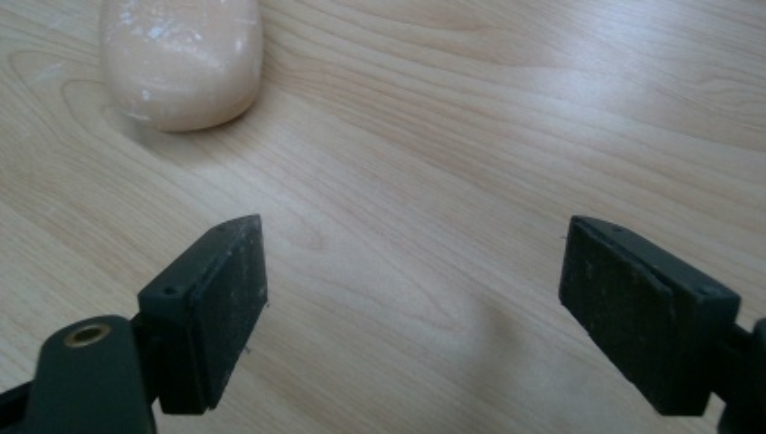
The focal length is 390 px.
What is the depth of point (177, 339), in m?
0.06
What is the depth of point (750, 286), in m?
0.13
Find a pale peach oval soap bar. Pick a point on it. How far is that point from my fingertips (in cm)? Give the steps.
Where the fingertips would meet: pixel (413, 239), depth ≈ 11.2 cm
Pale peach oval soap bar: pixel (181, 46), depth ≈ 13.1 cm
Forward = object depth − fingertip depth = 13.1 − 11.2 = 1.9 cm
Right of the fingertips ≈ -7.6 cm
Down from the fingertips ≈ -6.4 cm
Total distance = √(forward² + right² + down²) = √(1.9² + (-7.6)² + (-6.4)²) = 10.1 cm
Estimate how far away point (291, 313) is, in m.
0.12
